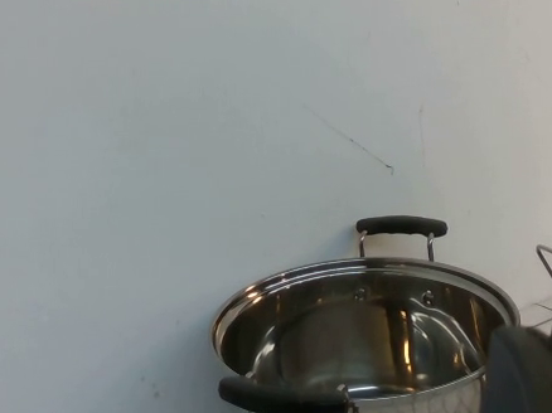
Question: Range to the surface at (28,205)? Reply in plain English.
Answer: The z-distance from the camera to the surface at (28,205) is 591 mm.

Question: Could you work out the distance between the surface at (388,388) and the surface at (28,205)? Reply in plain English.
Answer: Measured in 3D, the distance from the surface at (388,388) to the surface at (28,205) is 361 mm.

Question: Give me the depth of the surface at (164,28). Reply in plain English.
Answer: Relative to the camera, the surface at (164,28) sits at a depth of 601 mm.

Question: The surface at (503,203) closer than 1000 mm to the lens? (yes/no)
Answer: yes

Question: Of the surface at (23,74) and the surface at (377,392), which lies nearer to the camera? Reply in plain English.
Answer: Checking the surface at (23,74) against the surface at (377,392), the one with less depth is the surface at (23,74).

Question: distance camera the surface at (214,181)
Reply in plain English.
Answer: The surface at (214,181) has a depth from the camera of 655 mm.

